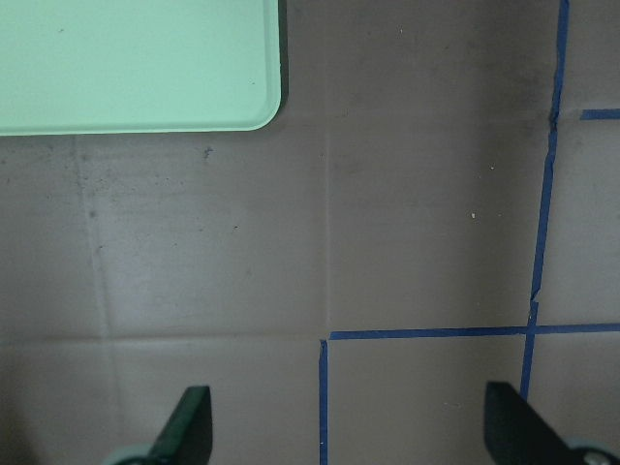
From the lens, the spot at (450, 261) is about 49 cm away.
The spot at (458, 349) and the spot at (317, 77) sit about 34 cm from each other.
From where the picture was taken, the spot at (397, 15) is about 42 cm away.
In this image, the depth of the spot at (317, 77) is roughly 44 cm.
